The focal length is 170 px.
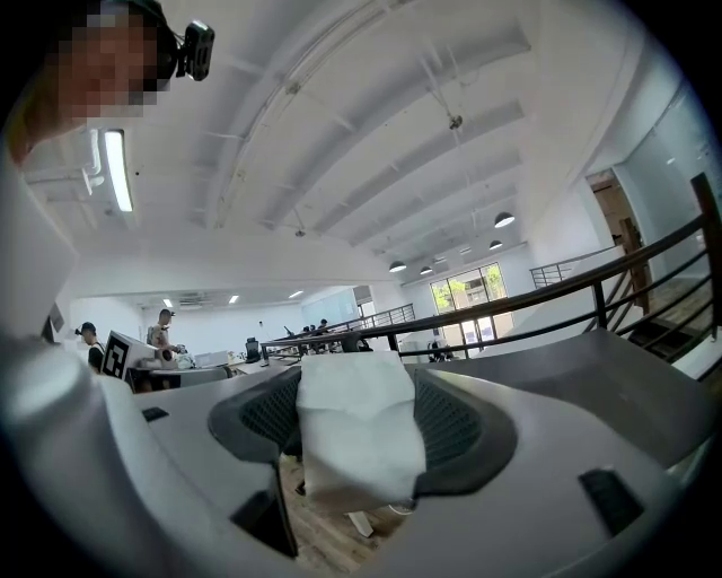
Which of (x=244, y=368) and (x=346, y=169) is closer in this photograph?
(x=244, y=368)

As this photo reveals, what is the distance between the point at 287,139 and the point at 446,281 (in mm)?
6967

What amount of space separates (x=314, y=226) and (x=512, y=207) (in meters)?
6.667

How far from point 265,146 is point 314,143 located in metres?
0.727

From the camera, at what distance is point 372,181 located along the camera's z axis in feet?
11.080

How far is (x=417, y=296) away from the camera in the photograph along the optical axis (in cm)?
710.6

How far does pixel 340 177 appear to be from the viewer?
307.5 centimetres

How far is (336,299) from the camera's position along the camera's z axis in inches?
247.91

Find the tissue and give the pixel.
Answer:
[359,435]

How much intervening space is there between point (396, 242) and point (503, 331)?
21.894 feet

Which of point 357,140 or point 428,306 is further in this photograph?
point 428,306

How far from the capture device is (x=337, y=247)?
5.402 metres

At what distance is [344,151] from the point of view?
7.272ft

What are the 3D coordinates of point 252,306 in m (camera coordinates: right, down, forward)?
(-4.666, 0.768, 6.599)

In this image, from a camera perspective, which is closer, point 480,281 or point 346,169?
point 346,169

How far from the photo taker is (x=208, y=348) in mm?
5275

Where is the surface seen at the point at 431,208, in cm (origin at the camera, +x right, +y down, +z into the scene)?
(208.3, -237.4, 457.1)

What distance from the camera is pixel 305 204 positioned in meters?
3.624
